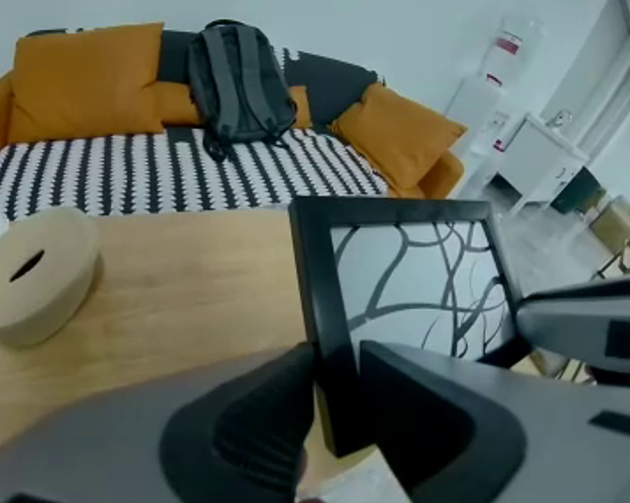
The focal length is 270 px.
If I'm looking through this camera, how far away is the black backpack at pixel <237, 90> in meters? 0.773
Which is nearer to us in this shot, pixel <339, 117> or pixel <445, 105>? pixel <339, 117>
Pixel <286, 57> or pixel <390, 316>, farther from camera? pixel <286, 57>
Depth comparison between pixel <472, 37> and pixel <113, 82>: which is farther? pixel <472, 37>
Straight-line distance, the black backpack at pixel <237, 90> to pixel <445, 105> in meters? 1.306
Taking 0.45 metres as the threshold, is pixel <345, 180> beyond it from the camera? Yes.
